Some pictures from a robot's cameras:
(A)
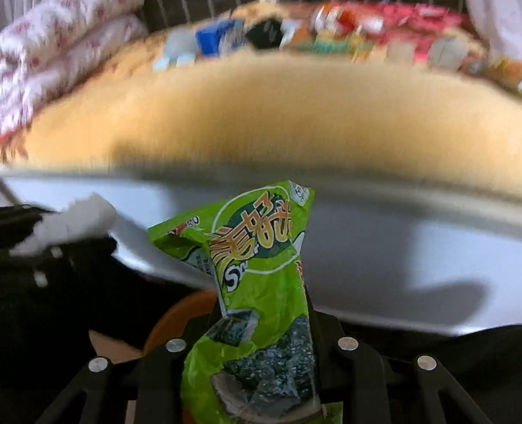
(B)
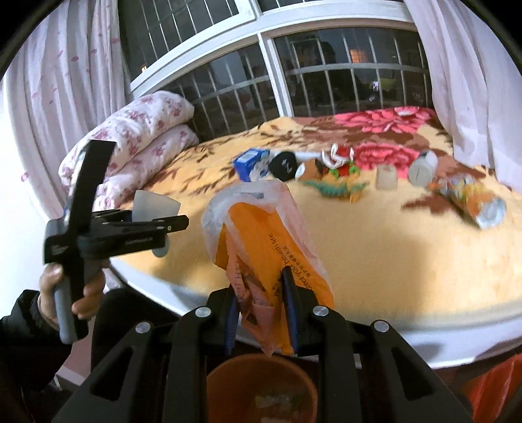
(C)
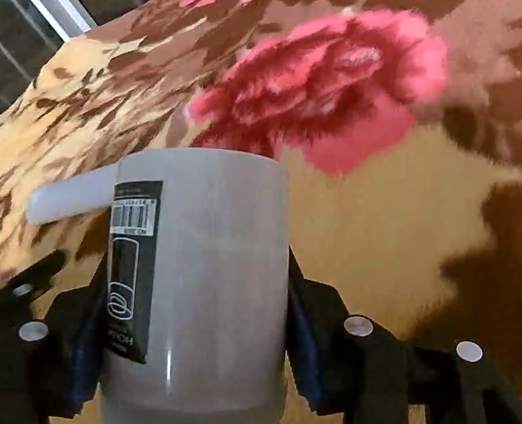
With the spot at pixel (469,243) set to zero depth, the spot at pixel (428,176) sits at 4.2 centimeters.
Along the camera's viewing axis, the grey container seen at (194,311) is 7.3 centimeters out.
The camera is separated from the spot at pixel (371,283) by 15.8 centimeters.
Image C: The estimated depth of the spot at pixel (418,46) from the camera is 23.4 centimeters.
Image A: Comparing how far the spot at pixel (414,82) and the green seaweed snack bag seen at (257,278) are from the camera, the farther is the spot at pixel (414,82).
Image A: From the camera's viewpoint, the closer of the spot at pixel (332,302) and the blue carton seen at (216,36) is the blue carton seen at (216,36).
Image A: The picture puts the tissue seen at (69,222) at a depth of 13.6 centimeters.
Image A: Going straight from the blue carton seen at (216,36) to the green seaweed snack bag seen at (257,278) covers 38.0 centimeters.
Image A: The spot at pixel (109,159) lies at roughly 23.0 centimeters from the camera.
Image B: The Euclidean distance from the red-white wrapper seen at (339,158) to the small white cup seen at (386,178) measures 9.2 centimeters.
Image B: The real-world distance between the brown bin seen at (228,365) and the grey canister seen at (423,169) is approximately 51.6 centimeters.
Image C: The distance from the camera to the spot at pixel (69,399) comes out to 6.2 centimeters.
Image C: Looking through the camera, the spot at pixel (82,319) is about 7.9 centimeters away.
